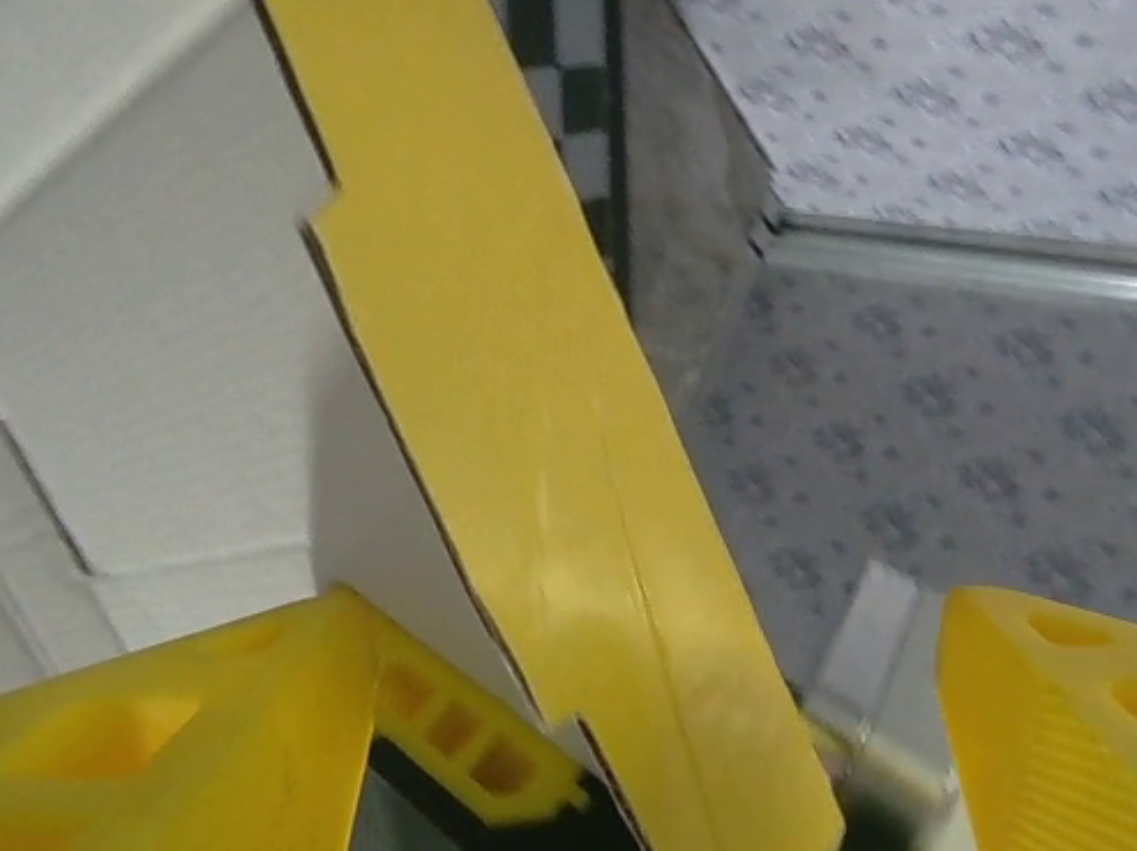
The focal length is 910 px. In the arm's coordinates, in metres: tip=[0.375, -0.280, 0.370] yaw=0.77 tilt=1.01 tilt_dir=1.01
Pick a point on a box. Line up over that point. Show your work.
Box: pixel (513, 324)
Going straight down, the gripper lands at: (651, 641)
Gap right in the picture ≈ -0.008 m
Gap up in the picture ≈ 0.035 m
Picture right, in the arm's axes = (cos(yaw), sin(yaw)) = (cos(0.77), sin(0.77)) = (0.718, 0.696)
Picture up, in the arm's axes = (-sin(yaw), cos(yaw)) = (-0.696, 0.718)
Move = gap right · picture right + gap up · picture up = -0.008 · (0.718, 0.696) + 0.035 · (-0.696, 0.718) = (-0.030, 0.020) m
New position = tip + move = (0.375, -0.280) + (-0.030, 0.020) = (0.345, -0.260) m
Length of the move = √((-0.030)² + 0.020²) = 0.036 m
Lined up before the move (within 0.02 m)? 0.036 ≥ 0.02, so no
